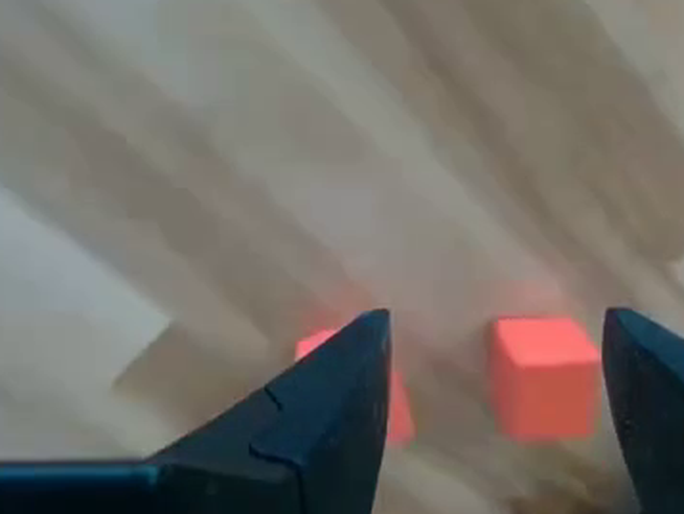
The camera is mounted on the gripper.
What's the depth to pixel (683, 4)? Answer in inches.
7.2 inches
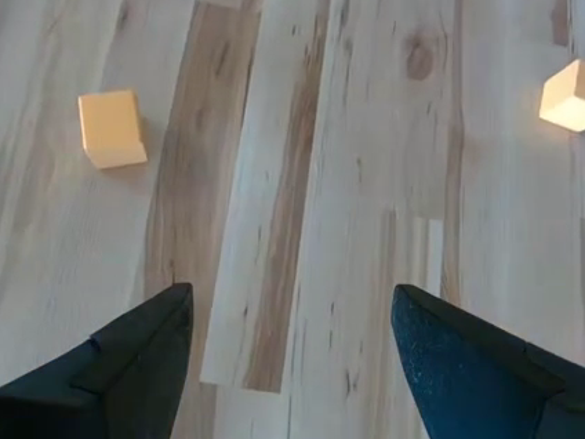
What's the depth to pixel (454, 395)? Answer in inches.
3.2 inches
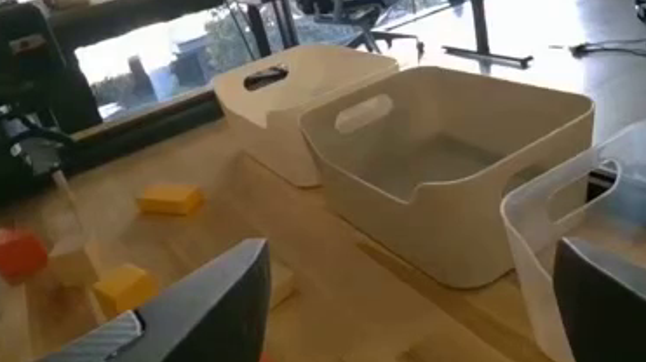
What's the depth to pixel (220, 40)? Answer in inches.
153.8 inches
